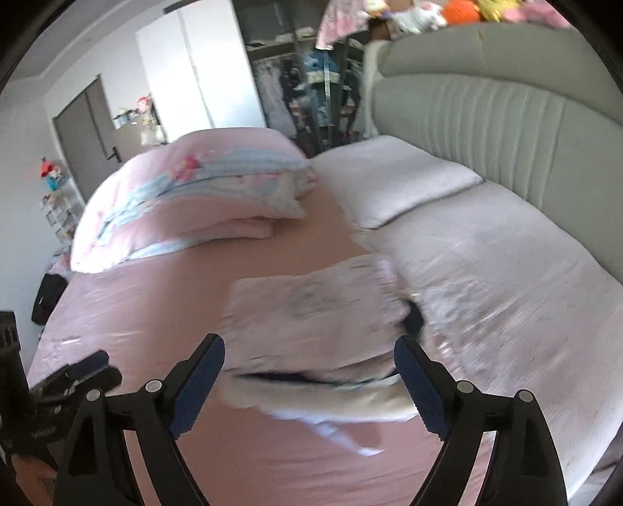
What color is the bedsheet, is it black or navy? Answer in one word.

Pink

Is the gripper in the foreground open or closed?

The gripper is open, with its two fingers spread apart.

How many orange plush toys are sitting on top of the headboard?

Just one

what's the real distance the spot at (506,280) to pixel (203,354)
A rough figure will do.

446 mm.

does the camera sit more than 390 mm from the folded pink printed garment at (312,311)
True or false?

False.

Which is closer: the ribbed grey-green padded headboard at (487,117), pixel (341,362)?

Pixel (341,362).

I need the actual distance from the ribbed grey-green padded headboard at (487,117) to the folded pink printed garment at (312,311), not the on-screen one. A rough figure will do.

692 mm.

